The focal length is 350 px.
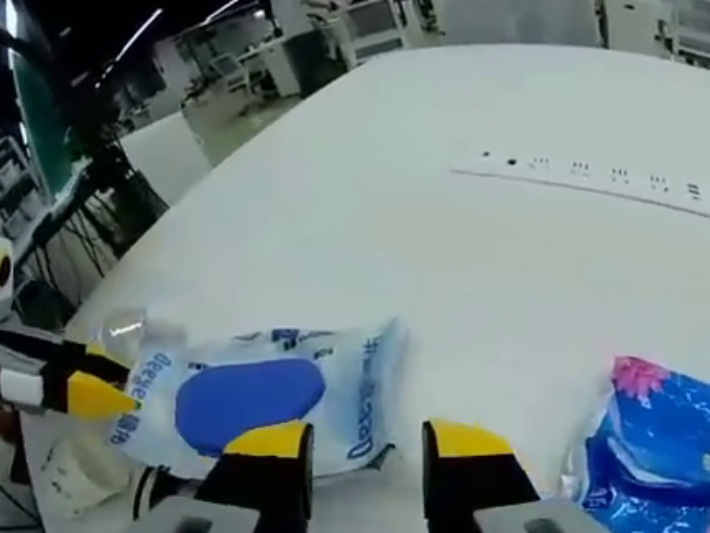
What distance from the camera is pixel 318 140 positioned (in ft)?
1.67

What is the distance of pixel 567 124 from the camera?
33.7 centimetres

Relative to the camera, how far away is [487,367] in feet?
0.61

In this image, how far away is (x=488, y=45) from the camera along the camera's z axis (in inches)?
27.08

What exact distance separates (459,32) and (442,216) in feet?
2.77

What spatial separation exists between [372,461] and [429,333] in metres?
0.10

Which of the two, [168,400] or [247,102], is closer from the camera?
[168,400]

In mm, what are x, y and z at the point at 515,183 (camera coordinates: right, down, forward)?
(148, -77, 291)

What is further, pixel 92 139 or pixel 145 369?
pixel 92 139

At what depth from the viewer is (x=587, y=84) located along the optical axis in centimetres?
40.2

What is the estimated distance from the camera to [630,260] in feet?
0.63

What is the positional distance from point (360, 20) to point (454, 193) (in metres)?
2.70

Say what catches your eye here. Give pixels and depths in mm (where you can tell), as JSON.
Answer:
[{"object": "white power strip", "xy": [589, 186], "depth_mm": 256}, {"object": "cup", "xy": [79, 479]}, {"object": "wipes pack", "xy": [252, 397], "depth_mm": 195}, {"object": "blue tissue pack", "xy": [679, 469]}]

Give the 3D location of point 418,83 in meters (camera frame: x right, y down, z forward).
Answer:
(0.118, -0.345, 0.579)

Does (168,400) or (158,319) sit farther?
(158,319)

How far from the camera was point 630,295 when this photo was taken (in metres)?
0.18

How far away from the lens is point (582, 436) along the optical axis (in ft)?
0.37

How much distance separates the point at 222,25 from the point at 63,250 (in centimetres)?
452.1
